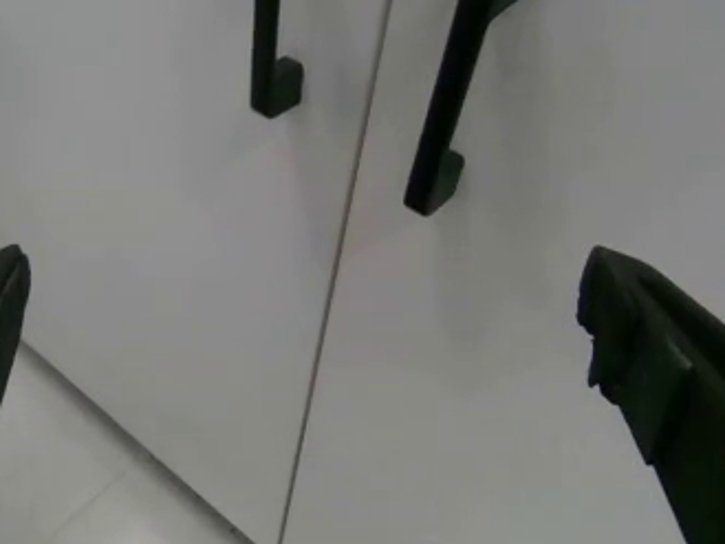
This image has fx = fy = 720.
From where the picture was taken, the point at (576, 64) is about 8.9 inches away.
The distance from the camera to the point at (655, 329) is 4.2 inches.
The picture puts the point at (250, 472) at a depth of 22.1 inches.
The point at (395, 137) has a depth from the camera of 11.2 inches.
Measured from the camera, the point at (29, 227) is 22.9 inches away.
Going straight from the point at (212, 212) to the point at (38, 29) covers 6.2 inches.
The distance from the camera to the point at (212, 212) comes out to 15.6 inches.
Looking through the camera, the point at (38, 29) is about 16.2 inches away.
